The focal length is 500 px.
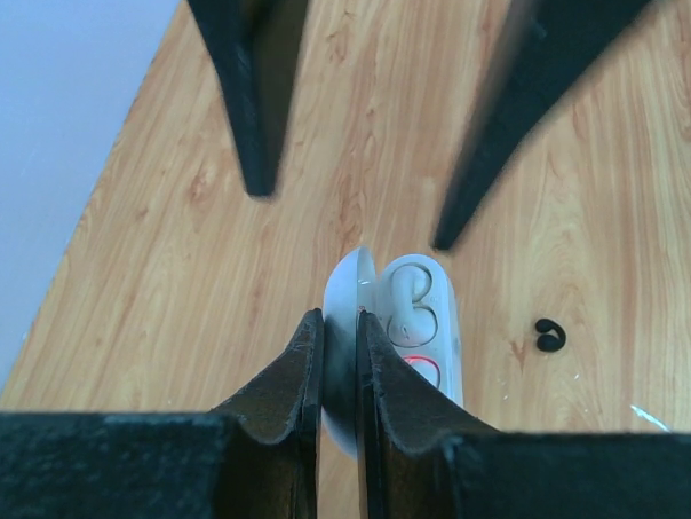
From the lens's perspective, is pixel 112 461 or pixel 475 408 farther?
pixel 475 408

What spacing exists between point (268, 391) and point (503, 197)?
401 millimetres

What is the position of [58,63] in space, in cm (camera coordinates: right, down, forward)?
(-32.1, -21.9, 55.3)

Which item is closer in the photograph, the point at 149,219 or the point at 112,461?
the point at 112,461

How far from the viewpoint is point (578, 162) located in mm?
443

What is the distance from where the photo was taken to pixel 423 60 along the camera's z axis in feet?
1.801

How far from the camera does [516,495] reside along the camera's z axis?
0.104ft

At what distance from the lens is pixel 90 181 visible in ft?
1.977

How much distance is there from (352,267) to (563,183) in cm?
35.3

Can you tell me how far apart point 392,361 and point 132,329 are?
17.93 inches

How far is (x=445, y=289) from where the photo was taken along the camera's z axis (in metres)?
0.156

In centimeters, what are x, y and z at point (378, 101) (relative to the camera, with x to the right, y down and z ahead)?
(3.5, -17.2, 54.0)

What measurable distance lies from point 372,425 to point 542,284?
1.144 feet

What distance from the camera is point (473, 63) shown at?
527 millimetres

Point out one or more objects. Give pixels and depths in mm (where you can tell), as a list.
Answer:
- white charging case (420, 328): 150 mm
- red light (418, 366)
- white earbud (410, 297): 155 mm

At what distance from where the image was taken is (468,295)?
418mm

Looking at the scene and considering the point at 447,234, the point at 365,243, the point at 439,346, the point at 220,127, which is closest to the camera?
the point at 447,234

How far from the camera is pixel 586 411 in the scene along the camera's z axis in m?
0.356
